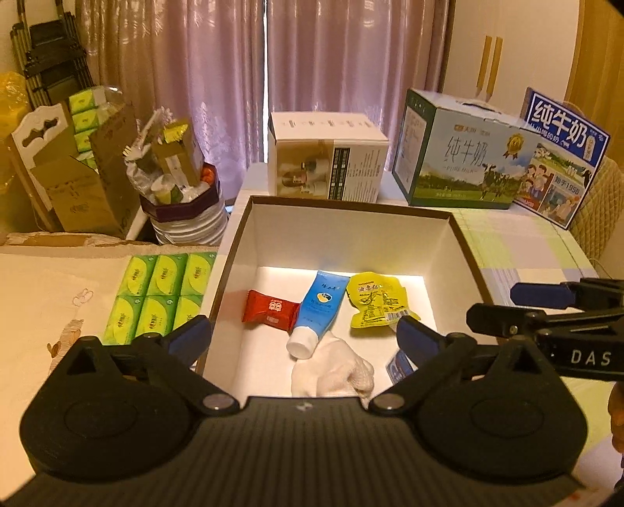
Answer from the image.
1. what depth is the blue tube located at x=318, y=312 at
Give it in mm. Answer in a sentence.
The estimated depth of the blue tube located at x=318, y=312 from the camera is 323 mm.
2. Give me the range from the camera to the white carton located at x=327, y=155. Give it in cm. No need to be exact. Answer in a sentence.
From where the picture was taken, the white carton located at x=327, y=155 is about 43 cm away.
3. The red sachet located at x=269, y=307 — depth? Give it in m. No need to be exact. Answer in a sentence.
The camera sees the red sachet located at x=269, y=307 at a depth of 0.32 m.
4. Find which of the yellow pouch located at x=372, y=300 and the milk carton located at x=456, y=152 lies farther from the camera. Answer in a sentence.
Checking the yellow pouch located at x=372, y=300 against the milk carton located at x=456, y=152, the farther from the camera turns out to be the milk carton.
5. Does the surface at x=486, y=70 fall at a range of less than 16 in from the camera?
no
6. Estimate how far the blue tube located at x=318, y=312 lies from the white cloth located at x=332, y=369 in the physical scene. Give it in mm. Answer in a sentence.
From the white cloth located at x=332, y=369 to the blue tube located at x=318, y=312 it is 86 mm.
